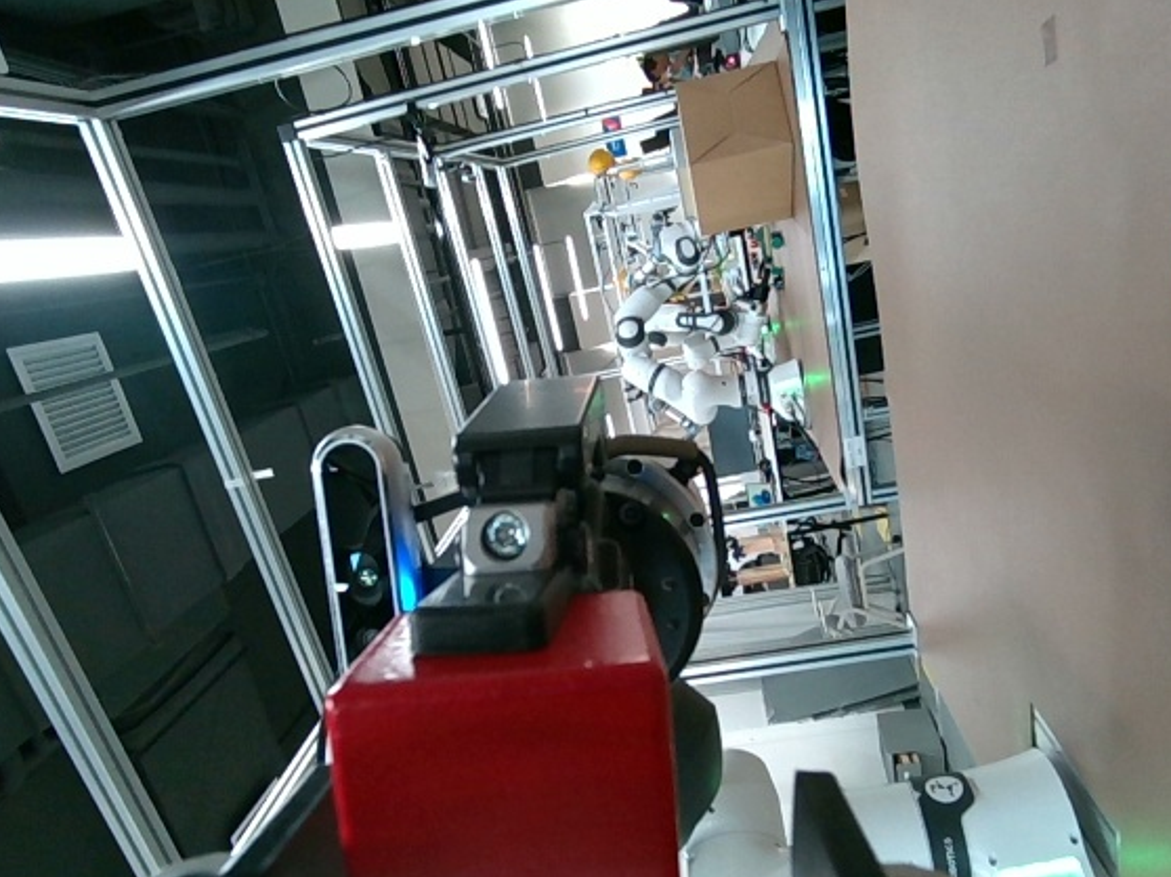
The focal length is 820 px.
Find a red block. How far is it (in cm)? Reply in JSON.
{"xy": [504, 781], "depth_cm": 12.9}
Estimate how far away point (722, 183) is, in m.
2.093
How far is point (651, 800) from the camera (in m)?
0.131
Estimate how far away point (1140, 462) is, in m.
0.552
